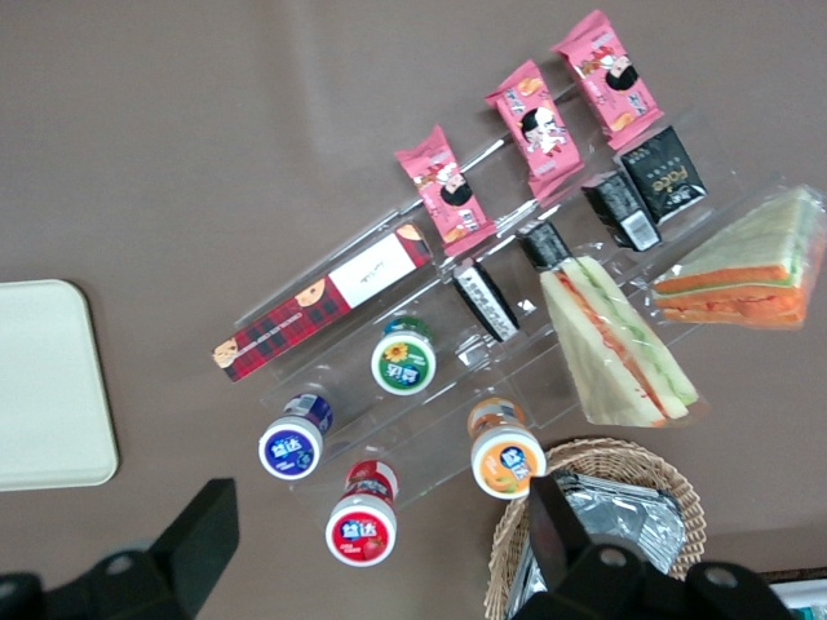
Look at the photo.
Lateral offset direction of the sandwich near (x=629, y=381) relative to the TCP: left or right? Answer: right
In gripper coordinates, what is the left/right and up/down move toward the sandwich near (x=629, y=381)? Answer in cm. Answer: right by 15.9 centimetres and down by 2.3 centimetres
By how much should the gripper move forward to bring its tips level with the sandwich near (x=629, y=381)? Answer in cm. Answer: 19.8 centimetres
